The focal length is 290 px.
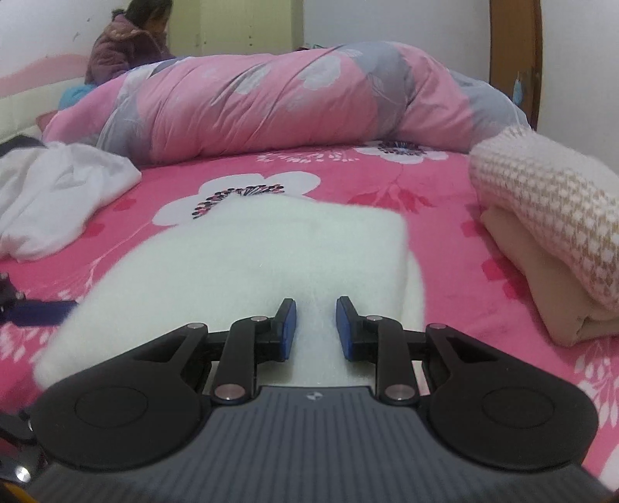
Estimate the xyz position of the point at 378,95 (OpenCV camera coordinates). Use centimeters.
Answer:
(14.2, -33.0, 58.7)

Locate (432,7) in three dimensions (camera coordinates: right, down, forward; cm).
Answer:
(97.7, -195.4, 166.6)

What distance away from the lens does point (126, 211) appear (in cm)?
41.4

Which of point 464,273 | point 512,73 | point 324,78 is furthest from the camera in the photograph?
point 512,73

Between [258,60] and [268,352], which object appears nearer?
[268,352]

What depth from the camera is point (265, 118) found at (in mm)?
568

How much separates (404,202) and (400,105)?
1.150 feet

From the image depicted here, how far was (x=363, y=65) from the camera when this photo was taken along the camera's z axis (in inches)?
22.17

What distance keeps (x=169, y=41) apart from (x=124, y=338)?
2557 millimetres

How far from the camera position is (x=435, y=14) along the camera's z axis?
1.70 meters

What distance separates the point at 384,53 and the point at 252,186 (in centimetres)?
46.6

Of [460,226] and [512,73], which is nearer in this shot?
[460,226]

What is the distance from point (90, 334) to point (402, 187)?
1.479 ft

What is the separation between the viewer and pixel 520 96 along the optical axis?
136.7cm

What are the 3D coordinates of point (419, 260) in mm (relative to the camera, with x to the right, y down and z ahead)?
(107, 20, 285)

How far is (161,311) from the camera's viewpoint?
128 millimetres

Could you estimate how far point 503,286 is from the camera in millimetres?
241

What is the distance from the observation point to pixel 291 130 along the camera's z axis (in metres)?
0.60

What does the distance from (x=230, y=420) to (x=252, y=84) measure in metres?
0.64

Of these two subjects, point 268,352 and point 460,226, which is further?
point 460,226

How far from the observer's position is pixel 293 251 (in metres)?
0.17

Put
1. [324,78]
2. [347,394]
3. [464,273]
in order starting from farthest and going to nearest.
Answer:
[324,78] → [464,273] → [347,394]

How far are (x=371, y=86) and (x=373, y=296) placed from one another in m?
0.58
